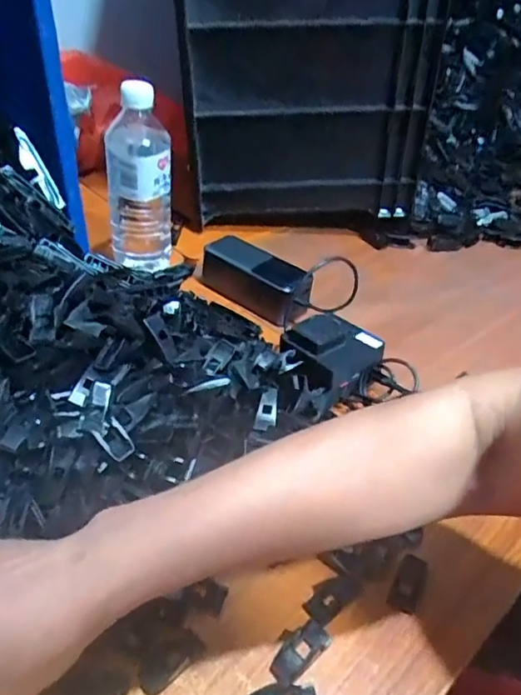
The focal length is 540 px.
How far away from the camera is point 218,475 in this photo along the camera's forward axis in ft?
1.00

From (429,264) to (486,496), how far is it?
52.9 cm

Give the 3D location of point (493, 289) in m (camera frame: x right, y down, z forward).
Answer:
(0.319, -0.079, 0.738)

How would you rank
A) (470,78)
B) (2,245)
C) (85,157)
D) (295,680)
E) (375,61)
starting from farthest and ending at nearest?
(470,78)
(85,157)
(375,61)
(2,245)
(295,680)

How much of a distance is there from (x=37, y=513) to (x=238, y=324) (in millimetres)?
281

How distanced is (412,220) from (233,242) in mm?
299

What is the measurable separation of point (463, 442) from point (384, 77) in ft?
2.27

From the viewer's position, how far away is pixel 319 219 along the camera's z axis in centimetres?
79.1

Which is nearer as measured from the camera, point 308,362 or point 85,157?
point 308,362

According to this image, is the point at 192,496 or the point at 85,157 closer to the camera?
the point at 192,496

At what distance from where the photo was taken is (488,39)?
1.16 metres

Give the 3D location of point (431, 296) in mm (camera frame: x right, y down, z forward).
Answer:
(222, -66, 701)

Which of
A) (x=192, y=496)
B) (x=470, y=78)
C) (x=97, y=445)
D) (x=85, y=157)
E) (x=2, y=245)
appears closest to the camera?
(x=192, y=496)

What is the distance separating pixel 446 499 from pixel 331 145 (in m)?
0.57

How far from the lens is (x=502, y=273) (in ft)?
2.57

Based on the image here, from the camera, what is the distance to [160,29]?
975 mm

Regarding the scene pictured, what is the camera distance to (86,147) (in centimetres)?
83.4

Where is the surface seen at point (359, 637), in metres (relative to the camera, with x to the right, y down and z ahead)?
(0.063, 0.186, 0.347)

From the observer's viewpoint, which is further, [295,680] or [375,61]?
[375,61]

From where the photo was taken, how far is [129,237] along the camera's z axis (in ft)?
2.14

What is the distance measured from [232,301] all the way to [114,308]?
7.71 inches

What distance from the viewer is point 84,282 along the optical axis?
468 millimetres

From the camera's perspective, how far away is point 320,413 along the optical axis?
18.32 inches
